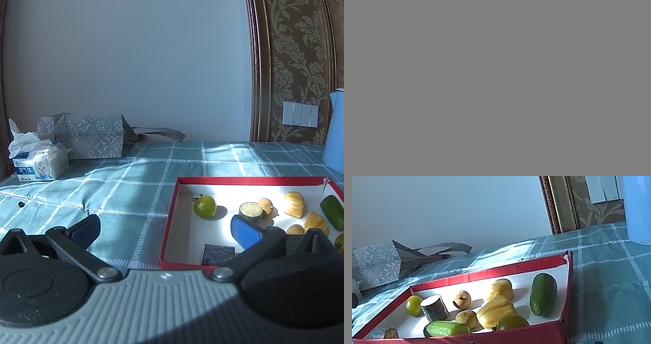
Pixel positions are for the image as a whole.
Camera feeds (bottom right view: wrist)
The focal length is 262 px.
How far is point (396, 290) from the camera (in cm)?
60.8
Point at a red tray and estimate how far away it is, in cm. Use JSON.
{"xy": [514, 343], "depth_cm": 24.7}
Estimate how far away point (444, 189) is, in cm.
84.3
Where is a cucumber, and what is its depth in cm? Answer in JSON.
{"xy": [543, 293], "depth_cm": 30.7}
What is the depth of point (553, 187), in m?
0.72
